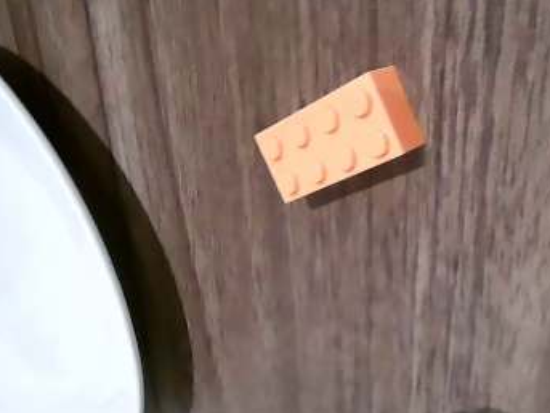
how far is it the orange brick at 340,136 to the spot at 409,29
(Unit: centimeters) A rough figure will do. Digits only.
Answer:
2
